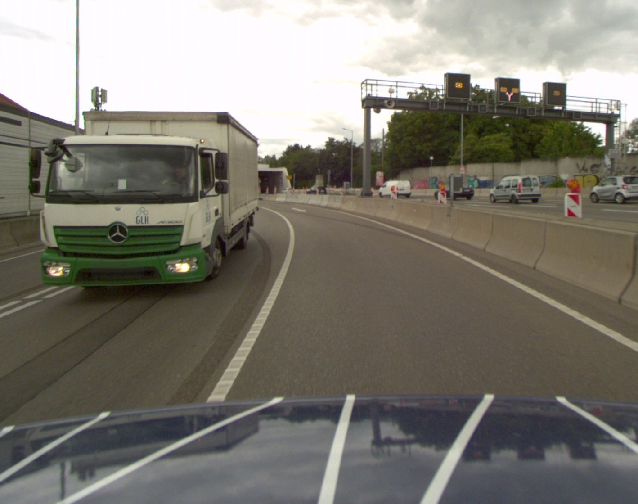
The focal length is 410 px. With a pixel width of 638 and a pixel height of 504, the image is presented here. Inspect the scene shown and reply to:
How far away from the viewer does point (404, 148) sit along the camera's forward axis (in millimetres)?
62016

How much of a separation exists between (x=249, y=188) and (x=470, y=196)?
2468cm

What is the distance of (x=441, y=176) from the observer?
54.9 m

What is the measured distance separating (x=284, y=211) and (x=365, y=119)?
27.9 ft

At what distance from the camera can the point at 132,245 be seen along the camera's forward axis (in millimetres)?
6158

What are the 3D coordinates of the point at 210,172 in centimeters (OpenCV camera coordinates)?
(-187, -140, 716)

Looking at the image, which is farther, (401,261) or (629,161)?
(629,161)

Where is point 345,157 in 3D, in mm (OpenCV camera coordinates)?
(5256, -18394, 77870)

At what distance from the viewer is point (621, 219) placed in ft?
47.2

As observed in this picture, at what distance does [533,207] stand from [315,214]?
12.1m

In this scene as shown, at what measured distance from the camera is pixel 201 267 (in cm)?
643

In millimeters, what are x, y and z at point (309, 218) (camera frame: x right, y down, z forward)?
(-422, -1719, 20737)

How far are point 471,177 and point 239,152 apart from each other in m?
45.4

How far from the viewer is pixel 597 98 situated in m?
24.7

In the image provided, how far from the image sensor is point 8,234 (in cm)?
1395

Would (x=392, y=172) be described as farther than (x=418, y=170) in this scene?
Yes

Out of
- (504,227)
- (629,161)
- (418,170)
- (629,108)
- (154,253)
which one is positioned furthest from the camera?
(418,170)

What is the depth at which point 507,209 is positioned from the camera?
21496 mm

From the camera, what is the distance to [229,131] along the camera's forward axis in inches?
301

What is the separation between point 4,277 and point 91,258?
5153 mm

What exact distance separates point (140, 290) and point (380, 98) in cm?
1940

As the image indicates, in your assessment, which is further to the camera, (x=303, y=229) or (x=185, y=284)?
(x=303, y=229)

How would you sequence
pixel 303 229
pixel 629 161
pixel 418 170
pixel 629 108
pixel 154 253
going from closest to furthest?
pixel 154 253, pixel 303 229, pixel 629 108, pixel 629 161, pixel 418 170
